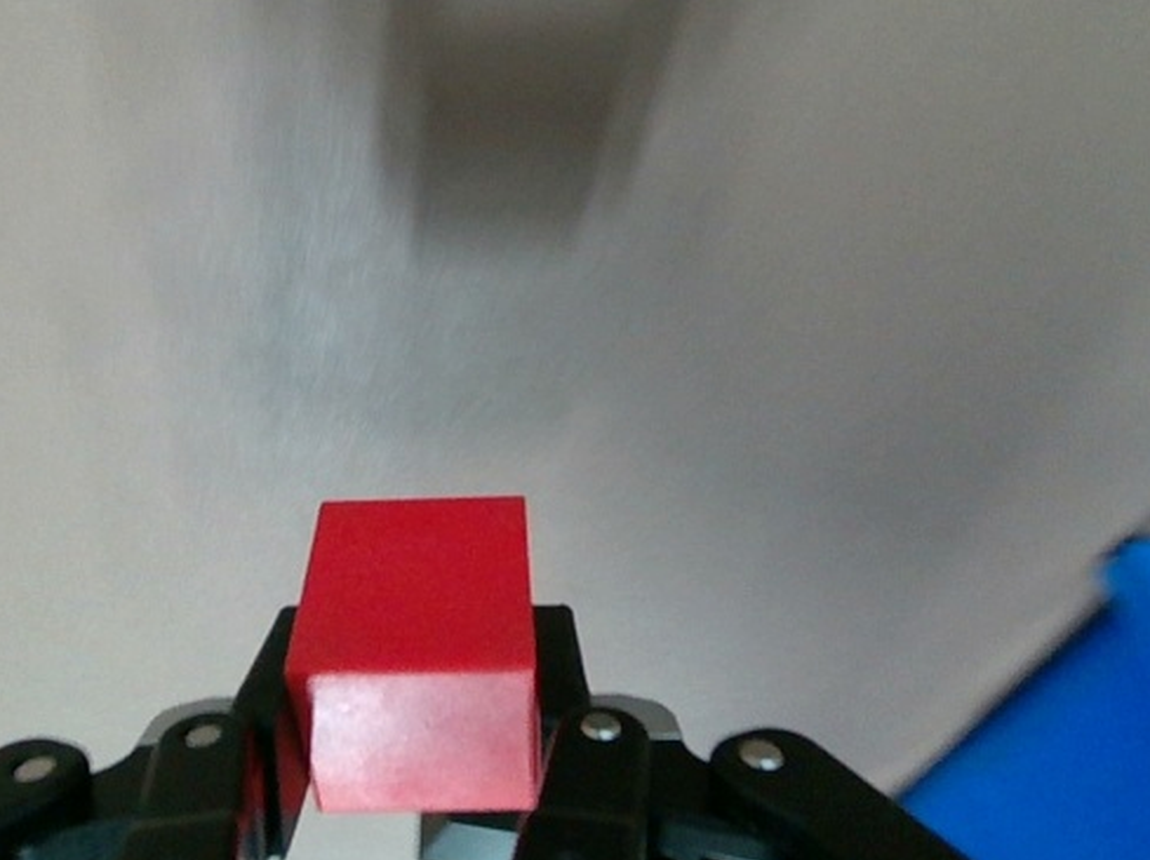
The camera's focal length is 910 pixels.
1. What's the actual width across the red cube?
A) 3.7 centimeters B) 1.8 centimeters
A
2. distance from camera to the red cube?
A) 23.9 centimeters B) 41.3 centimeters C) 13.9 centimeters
C
